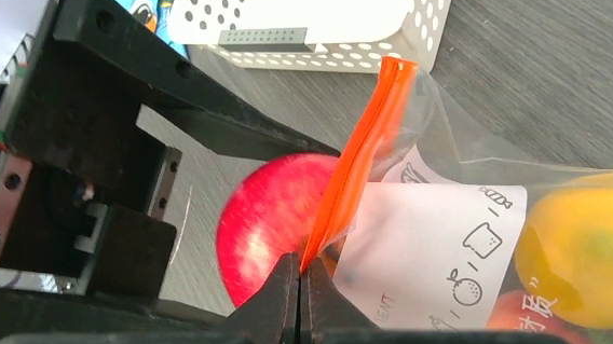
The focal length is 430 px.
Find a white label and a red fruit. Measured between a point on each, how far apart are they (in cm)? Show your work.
White label: at (427, 248), depth ~ 15.0 cm
Red fruit: at (270, 212), depth ~ 15.7 cm
Difference in the image plane ~ 5.8 cm
Depth difference = 15.7 - 15.0 = 0.7 cm
Straight-line distance = sqrt(difference in the image plane**2 + depth difference**2) = sqrt(5.8**2 + 0.7**2) = 5.8 cm
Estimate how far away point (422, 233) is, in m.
0.15
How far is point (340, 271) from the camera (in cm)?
14.8
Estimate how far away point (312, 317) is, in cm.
8.9
